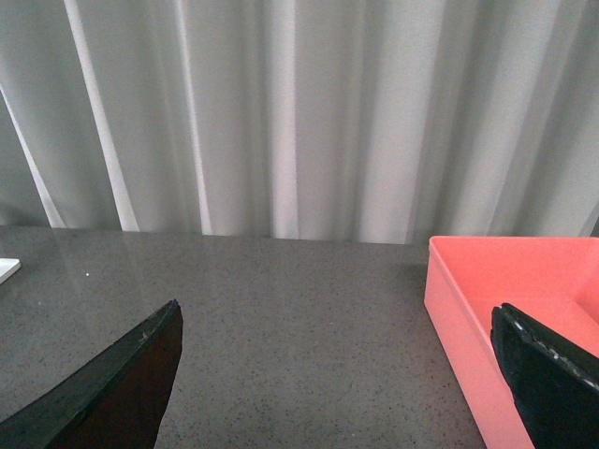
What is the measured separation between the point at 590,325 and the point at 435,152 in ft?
1.097

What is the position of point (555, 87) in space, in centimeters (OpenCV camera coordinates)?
(38.5, -21.4, 55.6)

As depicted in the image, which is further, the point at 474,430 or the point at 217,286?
the point at 217,286

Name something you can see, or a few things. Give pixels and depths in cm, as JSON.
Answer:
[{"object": "curtain", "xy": [281, 111], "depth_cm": 59.5}, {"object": "pink bin", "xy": [460, 319], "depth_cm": 40.3}]

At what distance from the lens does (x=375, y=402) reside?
1.307ft

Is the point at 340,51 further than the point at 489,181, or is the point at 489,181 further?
the point at 489,181

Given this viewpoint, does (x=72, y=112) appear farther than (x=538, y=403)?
Yes

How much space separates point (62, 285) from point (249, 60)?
45.9 centimetres

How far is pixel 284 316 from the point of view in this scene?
20.26 inches

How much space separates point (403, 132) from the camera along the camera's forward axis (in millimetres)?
592

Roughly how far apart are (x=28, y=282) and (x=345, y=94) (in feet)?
1.911

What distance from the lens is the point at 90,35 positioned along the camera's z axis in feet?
1.773

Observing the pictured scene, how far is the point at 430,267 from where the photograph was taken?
0.502m

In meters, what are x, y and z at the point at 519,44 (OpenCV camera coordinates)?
(0.306, -0.257, 0.512)

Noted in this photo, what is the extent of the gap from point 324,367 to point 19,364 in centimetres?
36.6

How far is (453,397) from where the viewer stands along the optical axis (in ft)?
1.322

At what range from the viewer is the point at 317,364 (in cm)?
44.4

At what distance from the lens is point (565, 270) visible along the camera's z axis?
53.4cm
